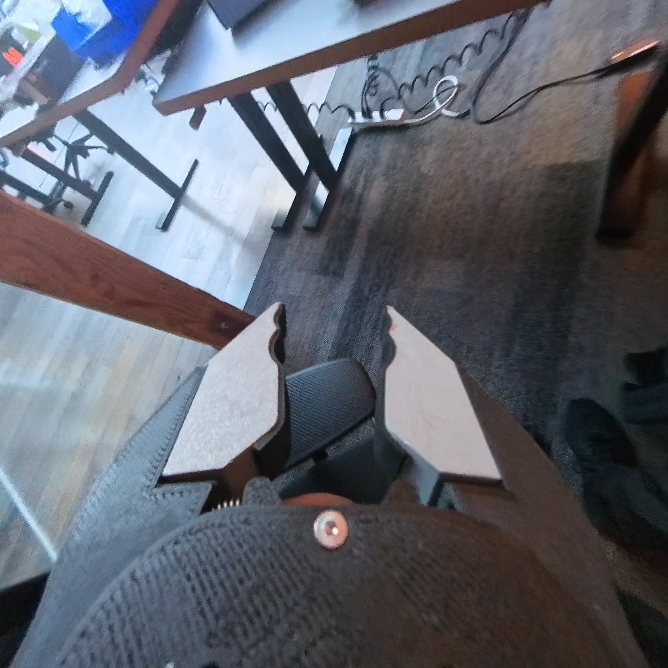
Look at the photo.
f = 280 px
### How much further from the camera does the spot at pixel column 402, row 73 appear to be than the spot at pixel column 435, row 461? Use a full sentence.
The depth offset of the spot at pixel column 402, row 73 relative to the spot at pixel column 435, row 461 is 1290 millimetres.

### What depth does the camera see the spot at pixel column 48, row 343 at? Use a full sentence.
Measured from the camera, the spot at pixel column 48, row 343 is 2125 millimetres away.

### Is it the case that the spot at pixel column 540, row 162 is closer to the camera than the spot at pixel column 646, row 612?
Nope.

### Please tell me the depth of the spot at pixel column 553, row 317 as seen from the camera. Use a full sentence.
The camera's distance to the spot at pixel column 553, row 317 comes out to 806 millimetres.

